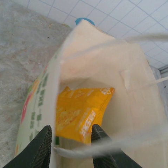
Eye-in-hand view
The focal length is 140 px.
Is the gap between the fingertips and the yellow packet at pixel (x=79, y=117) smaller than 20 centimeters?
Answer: yep
